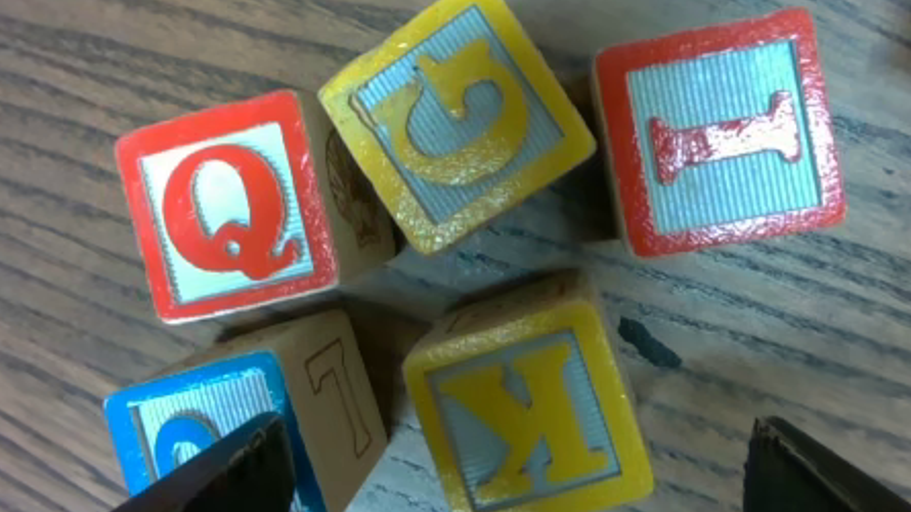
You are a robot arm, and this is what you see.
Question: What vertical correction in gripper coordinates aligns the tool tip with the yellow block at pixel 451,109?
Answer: 4.5 centimetres up.

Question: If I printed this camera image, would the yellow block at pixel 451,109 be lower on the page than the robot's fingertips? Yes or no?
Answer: No.

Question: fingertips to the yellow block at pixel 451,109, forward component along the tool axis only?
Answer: 1.7 centimetres.

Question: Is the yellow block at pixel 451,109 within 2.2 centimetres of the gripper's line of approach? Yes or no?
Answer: No.

